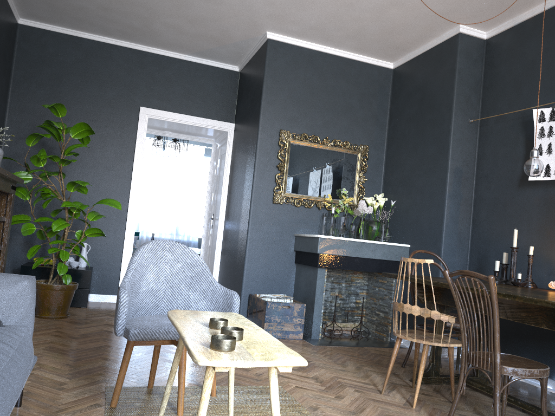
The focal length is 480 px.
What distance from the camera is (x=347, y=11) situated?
14.2 feet

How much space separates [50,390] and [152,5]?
3618 millimetres

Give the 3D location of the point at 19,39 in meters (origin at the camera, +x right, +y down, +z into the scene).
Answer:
(-2.80, -1.92, 5.22)

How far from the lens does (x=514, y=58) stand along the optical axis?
414 cm

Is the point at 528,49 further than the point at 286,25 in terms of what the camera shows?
No

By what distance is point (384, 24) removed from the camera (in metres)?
4.52

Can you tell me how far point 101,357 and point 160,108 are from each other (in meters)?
3.38

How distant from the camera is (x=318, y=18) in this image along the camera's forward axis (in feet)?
14.8

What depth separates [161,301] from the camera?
261 cm

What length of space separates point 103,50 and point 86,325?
3.19 metres

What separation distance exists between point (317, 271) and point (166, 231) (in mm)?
6256

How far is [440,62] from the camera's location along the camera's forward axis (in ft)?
15.2

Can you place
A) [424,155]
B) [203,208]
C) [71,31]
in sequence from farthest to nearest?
1. [203,208]
2. [71,31]
3. [424,155]

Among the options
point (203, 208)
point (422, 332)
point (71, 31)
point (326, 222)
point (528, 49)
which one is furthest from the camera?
point (203, 208)

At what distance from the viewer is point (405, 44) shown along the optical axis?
16.1ft

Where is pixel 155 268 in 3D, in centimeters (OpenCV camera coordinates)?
(-66, 29, 260)

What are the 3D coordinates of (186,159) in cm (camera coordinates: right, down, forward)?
(-196, -121, 1032)

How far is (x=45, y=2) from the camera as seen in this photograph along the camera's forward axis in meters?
4.78

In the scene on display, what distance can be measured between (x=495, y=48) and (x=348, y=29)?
4.47 feet

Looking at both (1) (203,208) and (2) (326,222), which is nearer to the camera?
(2) (326,222)

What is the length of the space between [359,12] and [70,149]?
289 cm

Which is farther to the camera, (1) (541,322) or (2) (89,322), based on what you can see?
(2) (89,322)

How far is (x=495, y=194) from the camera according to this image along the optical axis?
418cm
